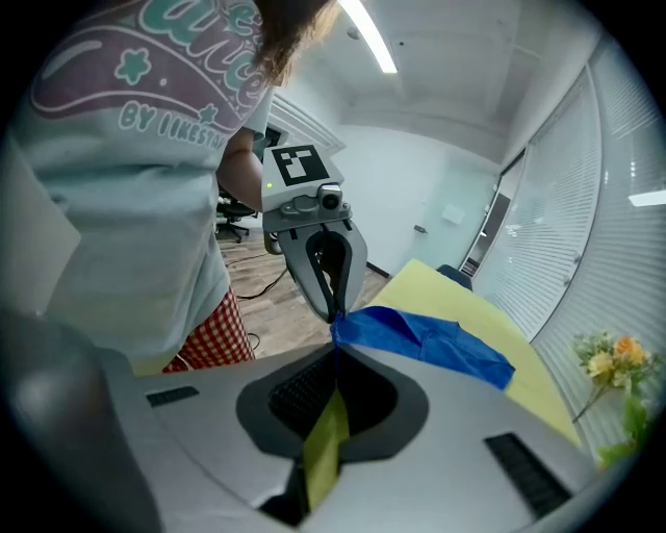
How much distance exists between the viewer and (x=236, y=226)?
7.173 feet

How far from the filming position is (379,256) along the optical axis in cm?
268.2

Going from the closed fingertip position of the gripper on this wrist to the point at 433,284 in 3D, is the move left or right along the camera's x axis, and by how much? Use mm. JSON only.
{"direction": "right", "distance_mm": 329}

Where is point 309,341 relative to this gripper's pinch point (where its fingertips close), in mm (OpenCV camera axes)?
(-198, 499, 956)

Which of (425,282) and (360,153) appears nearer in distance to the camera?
(425,282)

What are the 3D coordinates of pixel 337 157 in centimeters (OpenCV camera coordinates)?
(-0.1, -224.0, 285.3)

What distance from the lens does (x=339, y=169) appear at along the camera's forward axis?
9.387ft

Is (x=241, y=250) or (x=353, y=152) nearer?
(x=241, y=250)

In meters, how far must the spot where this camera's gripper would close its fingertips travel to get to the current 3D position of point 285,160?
0.184

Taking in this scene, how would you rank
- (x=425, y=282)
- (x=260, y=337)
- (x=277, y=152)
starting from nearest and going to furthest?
(x=277, y=152)
(x=425, y=282)
(x=260, y=337)

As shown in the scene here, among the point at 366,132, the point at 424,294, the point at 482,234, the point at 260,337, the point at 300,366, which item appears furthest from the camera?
the point at 366,132

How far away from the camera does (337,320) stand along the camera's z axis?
0.444 feet

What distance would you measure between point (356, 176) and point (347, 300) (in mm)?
3097

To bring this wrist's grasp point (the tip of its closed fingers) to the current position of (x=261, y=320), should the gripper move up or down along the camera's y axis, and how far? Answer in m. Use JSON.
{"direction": "down", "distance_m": 0.355}

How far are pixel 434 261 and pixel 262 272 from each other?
7.833 ft

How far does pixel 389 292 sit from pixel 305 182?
0.263m

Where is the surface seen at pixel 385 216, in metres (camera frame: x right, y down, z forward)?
(0.809, -0.848, 2.519)

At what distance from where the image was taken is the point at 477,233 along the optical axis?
1.782 m

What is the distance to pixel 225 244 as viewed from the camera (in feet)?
5.917

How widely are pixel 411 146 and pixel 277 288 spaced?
9.592ft

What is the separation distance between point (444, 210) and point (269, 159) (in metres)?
2.595

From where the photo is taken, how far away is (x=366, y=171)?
8.445 ft

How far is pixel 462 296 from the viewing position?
485mm

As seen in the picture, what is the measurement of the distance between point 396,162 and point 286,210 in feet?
9.486

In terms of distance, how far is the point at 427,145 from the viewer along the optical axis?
193.9 cm

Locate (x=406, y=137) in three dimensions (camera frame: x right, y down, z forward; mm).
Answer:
(1165, -2179, 2089)
